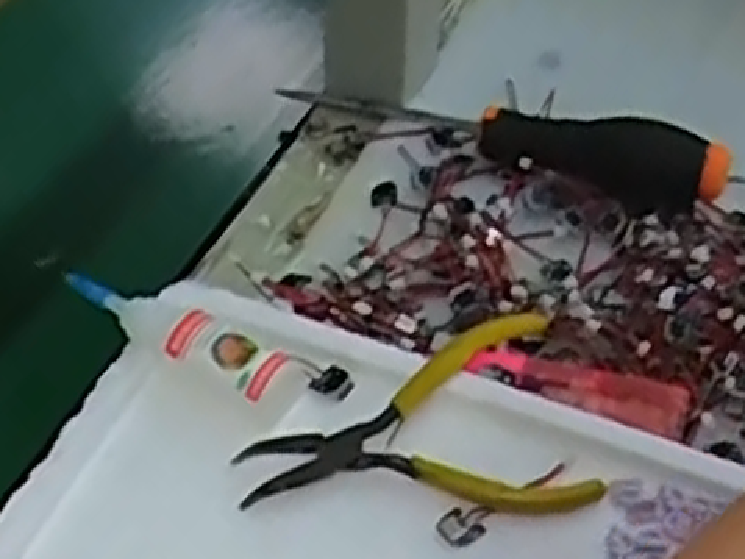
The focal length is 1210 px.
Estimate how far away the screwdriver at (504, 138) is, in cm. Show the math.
Opposite edges: (301, 91), (674, 211)
Actual size parallel to the image plane ≈ 16.3 cm
Apparent size = √((674 - 301)² + (211 - 91)²) = 392 px
Distance = focal length × actual size / apparent size = 1210 × 16.3 / 392 = 50.3 cm
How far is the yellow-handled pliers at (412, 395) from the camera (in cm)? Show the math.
Opposite edges: (233, 459), (605, 489)
Actual size parallel to the image plane ≈ 12.3 cm
Apparent size = √((605 - 233)² + (489 - 459)²) = 373 px
Distance = focal length × actual size / apparent size = 1210 × 12.3 / 373 = 39.9 cm
